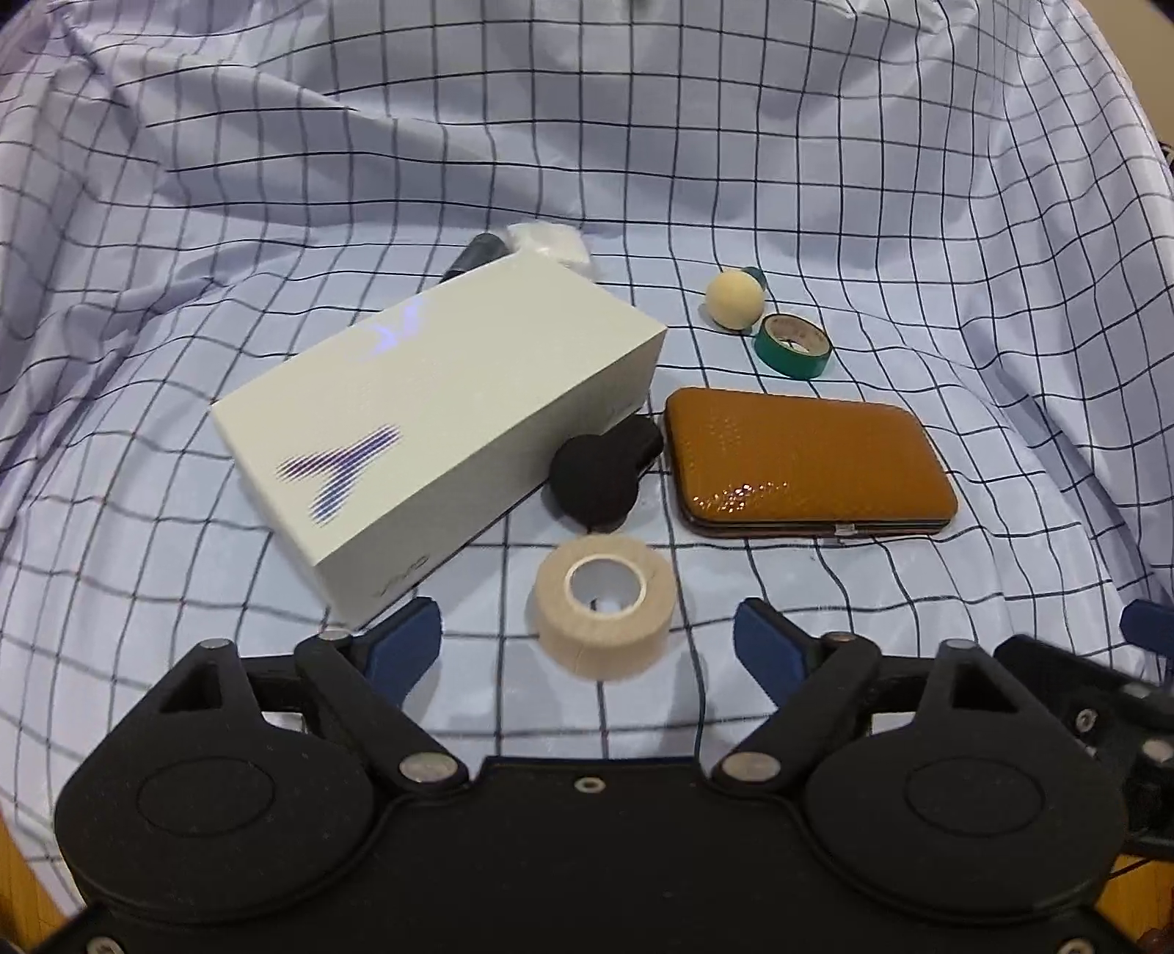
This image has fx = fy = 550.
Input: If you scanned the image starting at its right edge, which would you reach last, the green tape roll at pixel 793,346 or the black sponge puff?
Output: The black sponge puff
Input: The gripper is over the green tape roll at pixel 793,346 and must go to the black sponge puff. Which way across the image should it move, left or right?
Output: Left
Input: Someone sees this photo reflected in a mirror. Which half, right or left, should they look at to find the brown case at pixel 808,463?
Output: Left
